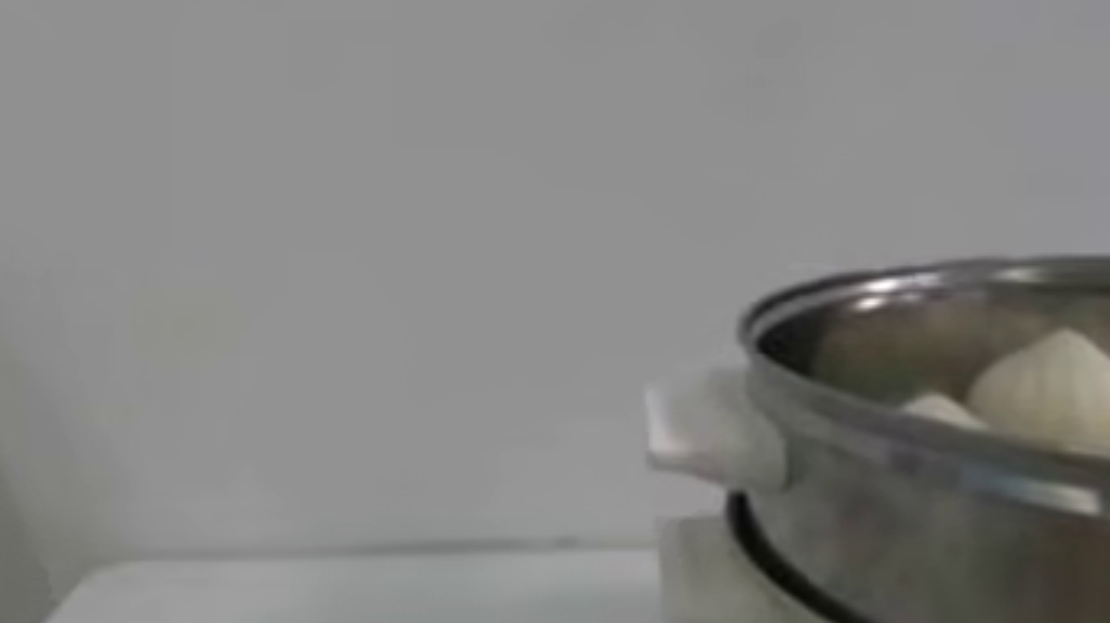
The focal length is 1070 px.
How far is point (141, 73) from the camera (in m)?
0.656
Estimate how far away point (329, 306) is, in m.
0.697
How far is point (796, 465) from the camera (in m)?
0.345
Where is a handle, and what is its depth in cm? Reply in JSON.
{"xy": [715, 442], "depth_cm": 35.8}
